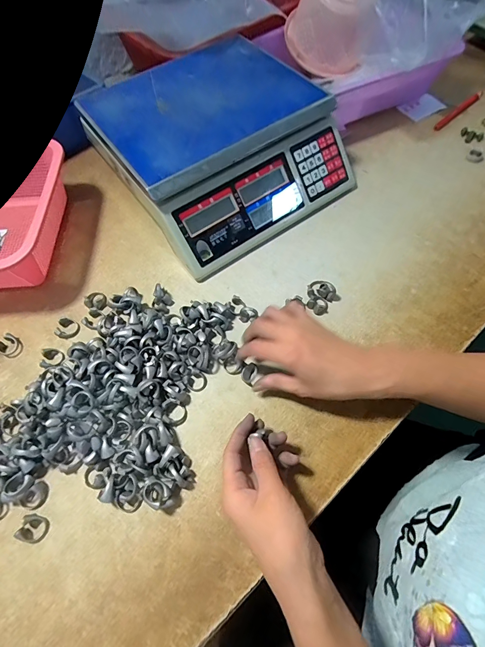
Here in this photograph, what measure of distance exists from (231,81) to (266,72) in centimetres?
5.5

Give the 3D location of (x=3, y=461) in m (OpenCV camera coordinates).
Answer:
(-0.229, 0.131, 0.318)

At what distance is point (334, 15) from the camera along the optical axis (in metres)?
0.49

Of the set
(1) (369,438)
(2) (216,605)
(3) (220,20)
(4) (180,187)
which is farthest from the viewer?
(3) (220,20)

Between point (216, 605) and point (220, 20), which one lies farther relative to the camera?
point (220, 20)

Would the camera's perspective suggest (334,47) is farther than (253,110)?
Yes

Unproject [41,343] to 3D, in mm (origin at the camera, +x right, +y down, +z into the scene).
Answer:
(-242, 25, 402)

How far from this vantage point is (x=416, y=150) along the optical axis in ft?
1.80

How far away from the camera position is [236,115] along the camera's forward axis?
0.43 meters

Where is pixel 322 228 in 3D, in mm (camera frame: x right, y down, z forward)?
(114, -134, 470)

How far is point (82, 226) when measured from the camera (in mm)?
490

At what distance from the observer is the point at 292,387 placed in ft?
1.07

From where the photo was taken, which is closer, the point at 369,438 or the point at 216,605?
the point at 216,605

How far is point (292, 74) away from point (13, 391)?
547 millimetres

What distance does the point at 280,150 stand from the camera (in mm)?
432

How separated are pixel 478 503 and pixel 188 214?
1.250 ft

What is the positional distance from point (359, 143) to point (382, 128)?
0.07 m

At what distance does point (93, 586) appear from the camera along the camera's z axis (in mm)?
291

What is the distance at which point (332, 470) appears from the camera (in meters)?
0.33

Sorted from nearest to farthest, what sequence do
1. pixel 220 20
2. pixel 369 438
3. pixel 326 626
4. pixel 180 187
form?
pixel 326 626
pixel 369 438
pixel 180 187
pixel 220 20

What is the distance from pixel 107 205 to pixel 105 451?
364mm

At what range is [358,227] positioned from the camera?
1.540 feet

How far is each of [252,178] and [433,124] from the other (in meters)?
0.38
